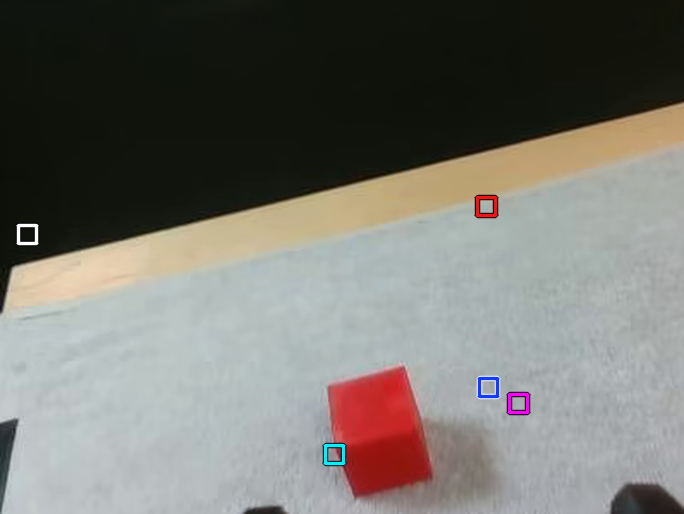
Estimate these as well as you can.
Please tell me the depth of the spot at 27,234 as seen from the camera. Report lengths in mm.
891 millimetres
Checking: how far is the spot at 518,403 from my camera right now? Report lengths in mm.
503 millimetres
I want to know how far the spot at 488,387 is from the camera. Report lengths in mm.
515 millimetres
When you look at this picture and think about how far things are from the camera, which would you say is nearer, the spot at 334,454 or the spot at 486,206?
the spot at 334,454
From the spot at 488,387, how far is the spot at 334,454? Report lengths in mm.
82 millimetres
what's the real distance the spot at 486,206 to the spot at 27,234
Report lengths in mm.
442 millimetres
